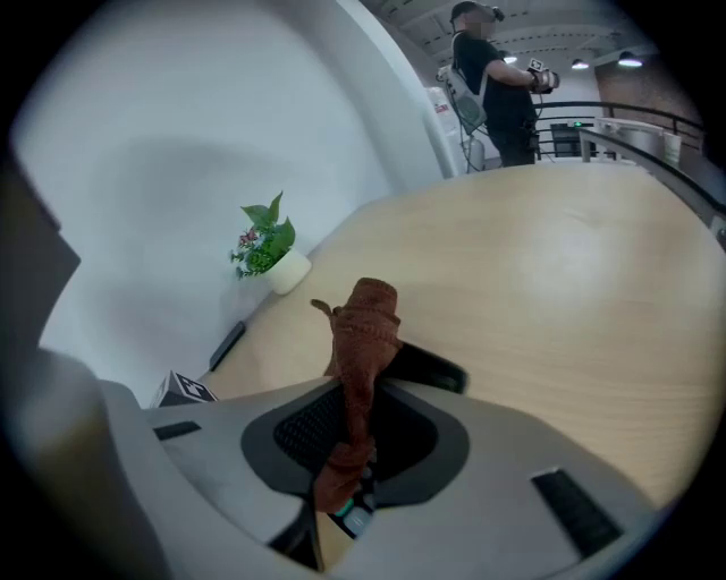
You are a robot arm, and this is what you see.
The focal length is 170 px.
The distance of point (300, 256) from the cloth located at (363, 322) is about 15 inches.
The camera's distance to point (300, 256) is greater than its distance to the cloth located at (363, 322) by 13 inches.
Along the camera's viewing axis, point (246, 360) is 11 inches out.
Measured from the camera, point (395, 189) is 37 inches away.
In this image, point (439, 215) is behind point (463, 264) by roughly 5 inches.
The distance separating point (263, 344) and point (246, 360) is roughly 2 inches.
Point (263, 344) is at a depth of 12 inches.
